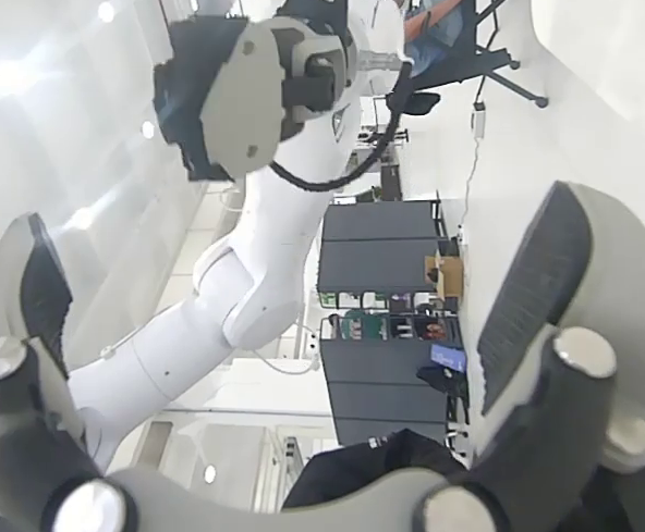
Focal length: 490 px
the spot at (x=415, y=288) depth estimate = 4.2m
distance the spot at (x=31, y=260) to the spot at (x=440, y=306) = 4.3m
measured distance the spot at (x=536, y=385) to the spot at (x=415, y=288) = 4.2m
